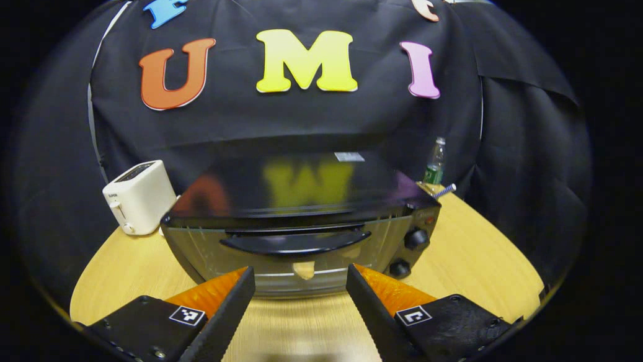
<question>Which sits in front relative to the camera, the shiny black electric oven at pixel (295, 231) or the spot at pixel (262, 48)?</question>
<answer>The shiny black electric oven at pixel (295, 231)</answer>
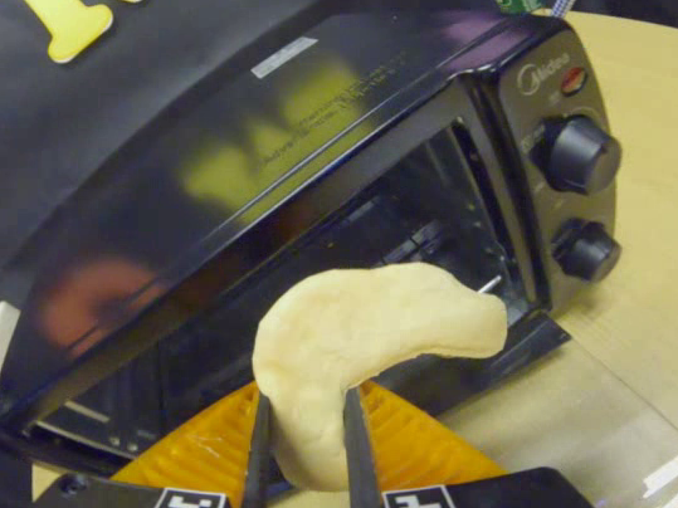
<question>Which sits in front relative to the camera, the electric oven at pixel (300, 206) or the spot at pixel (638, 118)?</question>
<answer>The electric oven at pixel (300, 206)</answer>
